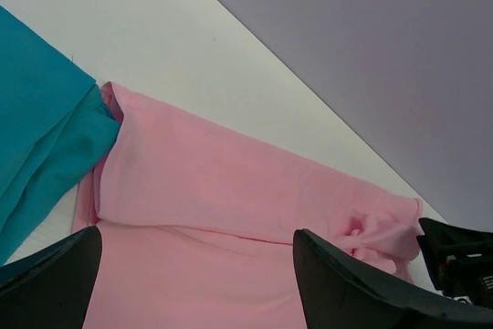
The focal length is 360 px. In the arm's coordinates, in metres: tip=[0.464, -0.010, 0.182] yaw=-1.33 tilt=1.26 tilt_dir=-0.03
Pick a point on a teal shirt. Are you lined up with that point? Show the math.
Teal shirt: pixel (15, 122)
Going straight down, the gripper lands at: (68, 260)
Gap right in the picture ≈ -0.054 m
Gap up in the picture ≈ 0.087 m
Picture right, in the arm's axes = (cos(yaw), sin(yaw)) = (cos(-1.33), sin(-1.33)) = (0.238, -0.971)
Picture up, in the arm's axes = (-sin(yaw), cos(yaw)) = (0.971, 0.238)
Move = gap right * picture right + gap up * picture up = -0.054 * (0.238, -0.971) + 0.087 * (0.971, 0.238) = (0.072, 0.073) m
Goal = tip + move = (0.464, -0.010) + (0.072, 0.073) = (0.536, 0.063) m
Length of the move = sqrt(0.072^2 + 0.073^2) = 0.103 m
Lined up (within 0.02 m)? 0.103 >= 0.02, so no
